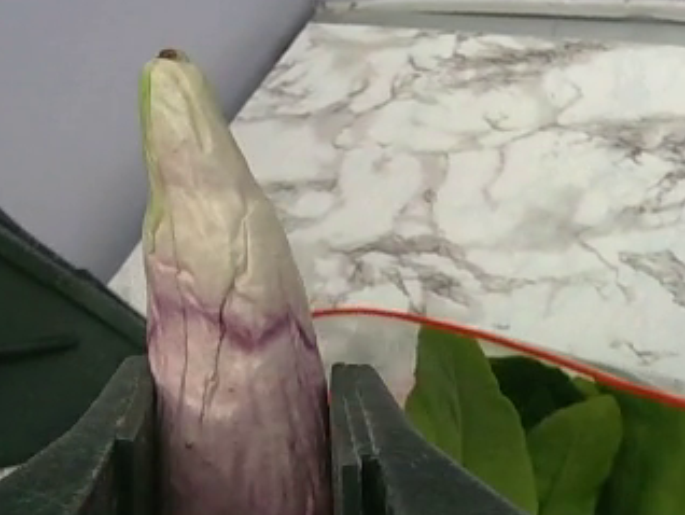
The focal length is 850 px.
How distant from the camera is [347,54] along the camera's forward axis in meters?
0.748

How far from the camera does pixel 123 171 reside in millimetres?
742

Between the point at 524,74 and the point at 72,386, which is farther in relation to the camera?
the point at 524,74

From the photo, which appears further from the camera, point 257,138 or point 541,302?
point 257,138

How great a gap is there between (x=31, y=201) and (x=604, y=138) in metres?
0.447

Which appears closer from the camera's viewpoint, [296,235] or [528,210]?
[528,210]

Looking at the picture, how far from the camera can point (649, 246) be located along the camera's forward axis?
491mm

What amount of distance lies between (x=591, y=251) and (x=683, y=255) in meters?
0.052

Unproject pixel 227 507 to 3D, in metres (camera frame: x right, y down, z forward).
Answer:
(-0.016, 0.034, 0.114)

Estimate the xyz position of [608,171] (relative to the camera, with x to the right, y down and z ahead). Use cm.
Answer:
(16.4, -5.3, 53.7)

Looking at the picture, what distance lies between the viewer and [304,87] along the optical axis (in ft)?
2.467

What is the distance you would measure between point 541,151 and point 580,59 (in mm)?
85

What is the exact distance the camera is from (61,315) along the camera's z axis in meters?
0.174

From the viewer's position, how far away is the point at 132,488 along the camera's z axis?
0.093 m

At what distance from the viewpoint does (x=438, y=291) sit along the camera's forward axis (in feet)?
1.782

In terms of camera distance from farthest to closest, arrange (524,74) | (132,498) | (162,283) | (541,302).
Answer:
(524,74)
(541,302)
(162,283)
(132,498)

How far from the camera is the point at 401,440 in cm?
10.4

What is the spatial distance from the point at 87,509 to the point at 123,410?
0.111ft

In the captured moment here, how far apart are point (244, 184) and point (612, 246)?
41.3cm

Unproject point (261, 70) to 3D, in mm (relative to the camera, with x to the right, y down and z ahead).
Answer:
(-79, -181, 821)

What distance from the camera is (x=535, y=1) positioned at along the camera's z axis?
670 mm

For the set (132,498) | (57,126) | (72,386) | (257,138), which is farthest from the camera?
(257,138)

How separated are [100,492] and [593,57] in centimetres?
57.8
